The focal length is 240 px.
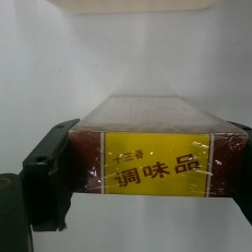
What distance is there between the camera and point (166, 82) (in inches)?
7.66

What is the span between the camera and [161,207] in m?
0.22

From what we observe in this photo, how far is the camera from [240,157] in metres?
0.08

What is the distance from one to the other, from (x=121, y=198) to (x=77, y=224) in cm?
5.1

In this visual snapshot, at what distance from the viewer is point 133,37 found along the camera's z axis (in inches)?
7.42

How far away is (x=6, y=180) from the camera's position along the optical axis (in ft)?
0.23

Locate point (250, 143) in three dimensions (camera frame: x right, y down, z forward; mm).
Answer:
(41, 6, 79)

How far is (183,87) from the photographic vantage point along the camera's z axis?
0.639 feet

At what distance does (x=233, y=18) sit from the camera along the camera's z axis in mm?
183

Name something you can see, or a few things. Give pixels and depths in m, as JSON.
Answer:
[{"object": "yellow label", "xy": [156, 159], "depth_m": 0.077}]

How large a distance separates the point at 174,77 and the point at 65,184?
0.466ft

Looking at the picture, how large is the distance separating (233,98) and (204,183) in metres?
0.14

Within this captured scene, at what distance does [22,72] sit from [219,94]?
0.17 metres

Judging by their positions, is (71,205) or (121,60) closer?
(121,60)

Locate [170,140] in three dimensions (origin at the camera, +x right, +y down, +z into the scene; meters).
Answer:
(0.014, 0.005, 0.076)

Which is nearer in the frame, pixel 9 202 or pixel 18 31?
pixel 9 202

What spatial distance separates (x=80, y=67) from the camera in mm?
194

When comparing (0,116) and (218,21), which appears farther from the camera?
(0,116)
